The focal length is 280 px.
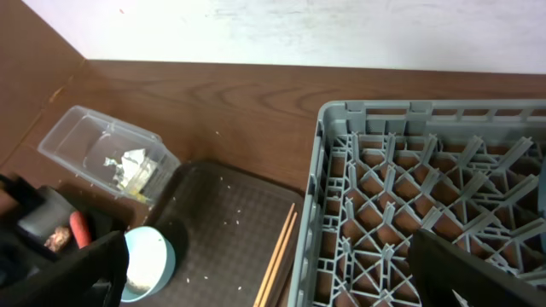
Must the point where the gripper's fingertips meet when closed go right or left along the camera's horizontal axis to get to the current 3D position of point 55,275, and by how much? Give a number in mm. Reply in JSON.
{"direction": "left", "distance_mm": 50}

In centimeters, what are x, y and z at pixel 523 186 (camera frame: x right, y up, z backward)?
(32.2, -4.4, -35.0)

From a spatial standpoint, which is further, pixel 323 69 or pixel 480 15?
pixel 323 69

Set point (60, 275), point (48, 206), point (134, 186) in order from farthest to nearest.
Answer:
point (134, 186)
point (48, 206)
point (60, 275)

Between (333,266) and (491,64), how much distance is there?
0.45 metres

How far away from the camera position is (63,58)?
0.91m

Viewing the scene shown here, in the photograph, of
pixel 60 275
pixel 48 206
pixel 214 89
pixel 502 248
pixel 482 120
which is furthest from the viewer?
pixel 214 89

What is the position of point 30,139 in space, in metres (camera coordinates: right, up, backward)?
(-0.718, 0.038, -0.820)

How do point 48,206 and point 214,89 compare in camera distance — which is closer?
point 48,206

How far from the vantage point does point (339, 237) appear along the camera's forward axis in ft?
1.41

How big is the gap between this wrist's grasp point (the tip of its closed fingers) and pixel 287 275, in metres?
0.37

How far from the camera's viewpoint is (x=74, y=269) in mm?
68

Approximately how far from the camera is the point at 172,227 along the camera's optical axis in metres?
0.53

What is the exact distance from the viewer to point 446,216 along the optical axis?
0.40m

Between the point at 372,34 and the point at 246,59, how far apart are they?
0.31m

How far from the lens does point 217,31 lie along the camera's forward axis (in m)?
0.64

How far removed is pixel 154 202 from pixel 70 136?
1.005ft

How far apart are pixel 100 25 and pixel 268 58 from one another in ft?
1.63

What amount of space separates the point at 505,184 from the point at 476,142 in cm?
8.7

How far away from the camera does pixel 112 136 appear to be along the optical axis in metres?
0.71

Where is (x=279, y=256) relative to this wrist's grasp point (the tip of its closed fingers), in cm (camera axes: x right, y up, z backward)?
(1.5, -13.4, -35.3)

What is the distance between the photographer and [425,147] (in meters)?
0.41

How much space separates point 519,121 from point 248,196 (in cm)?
43.3

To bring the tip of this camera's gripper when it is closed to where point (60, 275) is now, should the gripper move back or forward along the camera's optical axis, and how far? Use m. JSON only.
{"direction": "back", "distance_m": 0.031}

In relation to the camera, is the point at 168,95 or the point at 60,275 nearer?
the point at 60,275

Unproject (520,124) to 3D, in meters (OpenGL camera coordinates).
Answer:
(0.356, 0.040, -0.389)

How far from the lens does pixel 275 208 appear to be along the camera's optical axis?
49.2 centimetres
